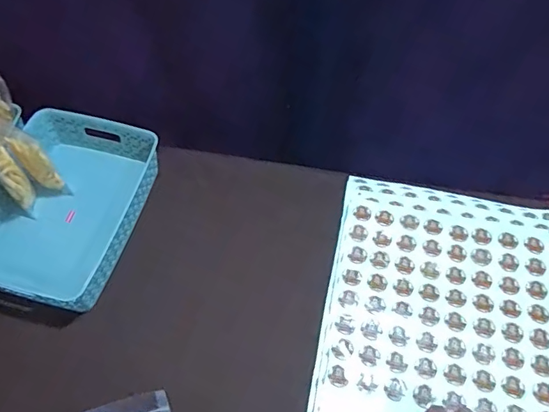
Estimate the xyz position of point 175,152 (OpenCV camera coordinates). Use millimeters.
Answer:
(-186, -97, 863)

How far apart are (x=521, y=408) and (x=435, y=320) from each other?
5.89 inches

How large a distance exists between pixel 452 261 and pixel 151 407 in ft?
1.646

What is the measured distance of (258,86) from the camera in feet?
2.699

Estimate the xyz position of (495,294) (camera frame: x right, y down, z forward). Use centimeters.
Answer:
(32.7, 13.4, 69.9)

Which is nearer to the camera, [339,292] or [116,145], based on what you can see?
[339,292]

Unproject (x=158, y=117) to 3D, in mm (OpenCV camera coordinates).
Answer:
(-210, -157, 842)

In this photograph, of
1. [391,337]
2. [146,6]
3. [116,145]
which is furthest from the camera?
[116,145]

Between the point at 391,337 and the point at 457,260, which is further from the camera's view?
the point at 457,260

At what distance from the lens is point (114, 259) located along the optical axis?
701 mm

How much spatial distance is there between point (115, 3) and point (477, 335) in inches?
28.43

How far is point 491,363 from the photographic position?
2.107ft

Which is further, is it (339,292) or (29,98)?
(29,98)

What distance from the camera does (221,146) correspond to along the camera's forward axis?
0.871m

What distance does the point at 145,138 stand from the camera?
2.565 feet

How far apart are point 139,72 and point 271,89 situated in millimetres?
227

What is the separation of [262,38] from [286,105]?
0.116 m

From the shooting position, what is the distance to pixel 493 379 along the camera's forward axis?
63.0 cm

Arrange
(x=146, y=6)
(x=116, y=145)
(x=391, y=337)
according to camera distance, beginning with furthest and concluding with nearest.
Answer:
(x=116, y=145) > (x=146, y=6) > (x=391, y=337)

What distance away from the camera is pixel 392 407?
1.994ft

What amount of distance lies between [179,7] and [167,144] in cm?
23.4

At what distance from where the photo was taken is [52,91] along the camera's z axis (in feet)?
2.597

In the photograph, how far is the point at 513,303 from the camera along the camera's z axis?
0.687 m
